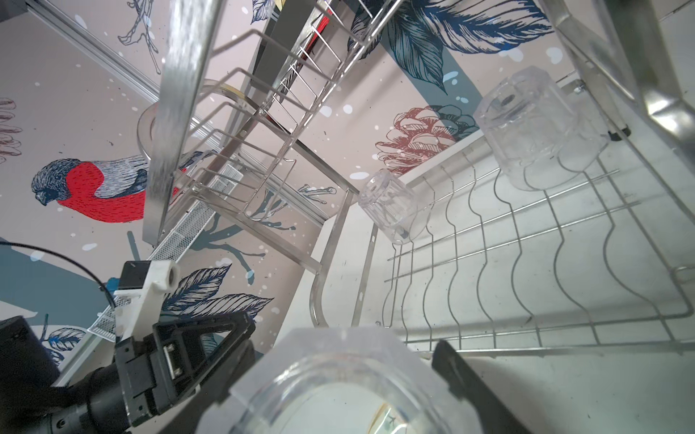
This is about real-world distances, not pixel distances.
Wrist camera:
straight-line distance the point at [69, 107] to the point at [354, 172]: 747 mm
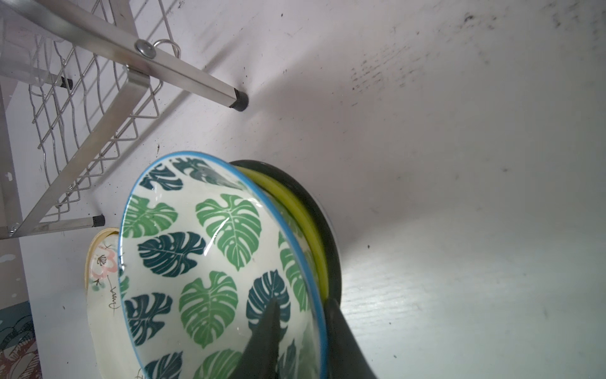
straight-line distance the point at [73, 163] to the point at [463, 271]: 288 mm
